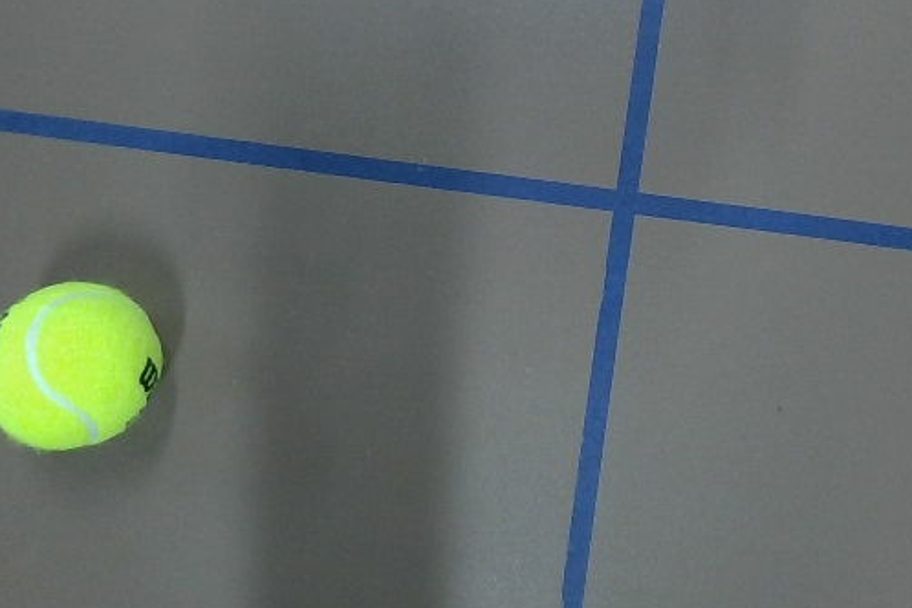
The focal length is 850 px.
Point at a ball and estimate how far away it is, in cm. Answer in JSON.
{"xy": [72, 359], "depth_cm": 32.5}
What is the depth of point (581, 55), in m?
0.387
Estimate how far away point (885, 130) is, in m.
0.385
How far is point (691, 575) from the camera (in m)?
0.384
